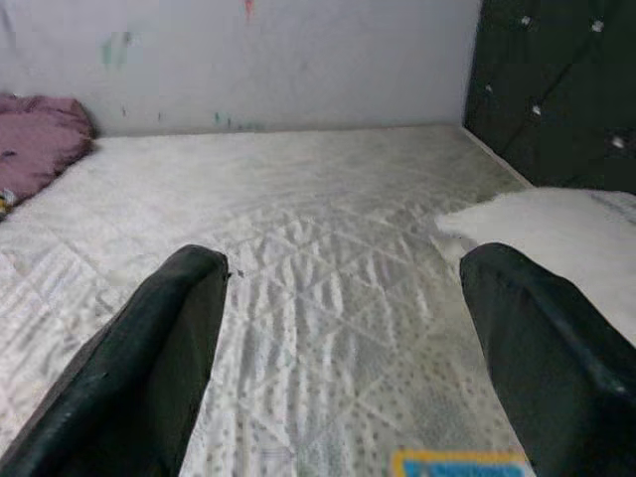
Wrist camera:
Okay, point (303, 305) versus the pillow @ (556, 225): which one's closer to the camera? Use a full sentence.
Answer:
Between the pillow @ (556, 225) and point (303, 305), the nearer to the camera turns out to be the pillow @ (556, 225).
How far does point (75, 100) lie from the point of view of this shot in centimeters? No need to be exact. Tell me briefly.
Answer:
Point (75, 100) sits 126 centimetres from the camera.
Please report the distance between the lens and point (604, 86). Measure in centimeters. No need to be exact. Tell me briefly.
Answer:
Along the camera's viewing axis, point (604, 86) is 72 centimetres out.
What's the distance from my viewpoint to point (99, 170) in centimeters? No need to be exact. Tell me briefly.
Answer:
The picture puts point (99, 170) at a depth of 109 centimetres.
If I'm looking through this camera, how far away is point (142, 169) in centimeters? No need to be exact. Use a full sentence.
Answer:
Seen from the camera, point (142, 169) lies at a depth of 109 centimetres.
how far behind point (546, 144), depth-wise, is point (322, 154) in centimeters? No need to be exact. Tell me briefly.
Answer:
Relative to point (546, 144), point (322, 154) is further back by 25 centimetres.
